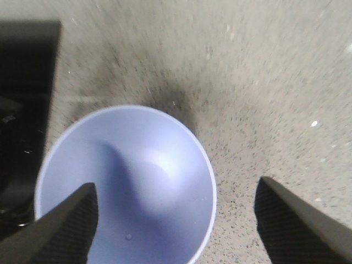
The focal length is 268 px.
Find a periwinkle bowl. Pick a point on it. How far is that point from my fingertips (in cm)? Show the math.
Where the fingertips would meet: at (179, 199), depth: about 11.7 cm
Periwinkle bowl: at (126, 181), depth: about 28.1 cm
Ahead = object depth - fingertip depth = 28.1 - 11.7 = 16.4 cm
Right of the fingertips: about -5.4 cm
Down from the fingertips: about 2.5 cm
Total distance = sqrt(ahead^2 + right^2 + down^2) = sqrt(16.4^2 + (-5.4)^2 + 2.5^2) = 17.4 cm
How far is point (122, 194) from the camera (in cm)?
27.9
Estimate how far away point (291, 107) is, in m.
0.293
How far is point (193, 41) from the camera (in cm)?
32.1
